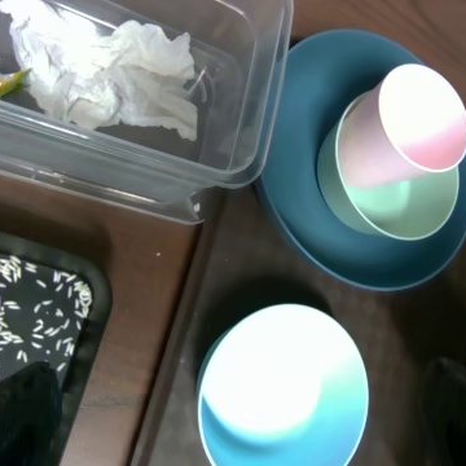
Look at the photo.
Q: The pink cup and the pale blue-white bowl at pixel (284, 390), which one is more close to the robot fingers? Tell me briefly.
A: closer: the pale blue-white bowl
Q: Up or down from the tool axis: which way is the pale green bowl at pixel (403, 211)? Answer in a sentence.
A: In the tool frame, the vertical direction toward the pale green bowl at pixel (403, 211) is down.
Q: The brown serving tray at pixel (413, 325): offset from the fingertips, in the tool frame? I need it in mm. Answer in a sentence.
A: In the end effector's own frame, reaching the brown serving tray at pixel (413, 325) takes a move of 154 mm to the right, 162 mm down and 224 mm forward.
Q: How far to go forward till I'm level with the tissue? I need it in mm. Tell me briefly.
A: Still 211 mm.
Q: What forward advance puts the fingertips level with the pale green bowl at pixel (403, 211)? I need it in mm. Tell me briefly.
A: Something like 250 mm.
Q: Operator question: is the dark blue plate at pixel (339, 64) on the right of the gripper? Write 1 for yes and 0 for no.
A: 1
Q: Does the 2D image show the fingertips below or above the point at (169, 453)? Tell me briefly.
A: In the 2D image, the fingertips are above the point at (169, 453).
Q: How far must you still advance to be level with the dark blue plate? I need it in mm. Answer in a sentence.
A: The dark blue plate is 298 mm ahead.
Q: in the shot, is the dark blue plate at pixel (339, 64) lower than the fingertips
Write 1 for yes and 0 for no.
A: 0.
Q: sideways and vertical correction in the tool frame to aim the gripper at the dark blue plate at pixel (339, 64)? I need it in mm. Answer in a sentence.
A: The in-plane displacement from the gripper axis to the dark blue plate at pixel (339, 64) amounts to 83 mm to the right and 46 mm up.
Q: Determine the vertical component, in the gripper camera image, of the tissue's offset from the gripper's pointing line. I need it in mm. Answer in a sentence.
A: Move 43 mm up.
